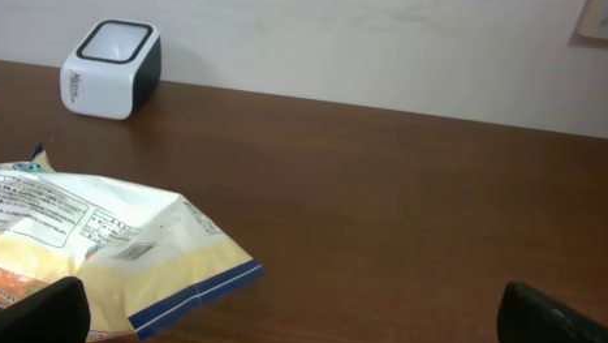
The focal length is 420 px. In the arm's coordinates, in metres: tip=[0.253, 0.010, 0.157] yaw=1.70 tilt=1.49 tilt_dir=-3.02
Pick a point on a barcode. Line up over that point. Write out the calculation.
Barcode: at (134, 251)
Spot straight below the gripper: below the image
Offset right in the image ≈ -0.085 m
Offset up in the image ≈ 0.125 m
Image right, in the arm's axes = (cos(yaw), sin(yaw)) = (cos(1.70), sin(1.70)) = (-0.129, 0.992)
Image up, in the arm's axes = (-sin(yaw), cos(yaw)) = (-0.992, -0.129)
Move = offset right · image right + offset up · image up = -0.085 · (-0.129, 0.992) + 0.125 · (-0.992, -0.129) = (-0.113, -0.100) m
Target = tip + move = (0.253, 0.010) + (-0.113, -0.100) = (0.140, -0.090) m
Length of the move = √((-0.113)² + (-0.100)²) = 0.151 m
Lined up before moving (within 0.02 m)? 0.151 ≥ 0.02, so no
